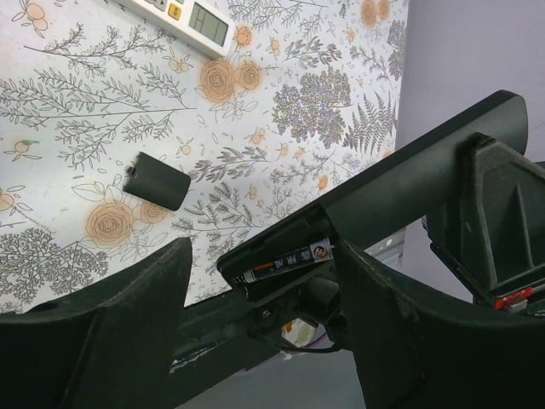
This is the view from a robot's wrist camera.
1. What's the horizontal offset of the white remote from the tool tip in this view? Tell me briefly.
Estimate: 63 millimeters to the left.
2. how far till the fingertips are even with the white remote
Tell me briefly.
The white remote is 222 millimeters ahead.
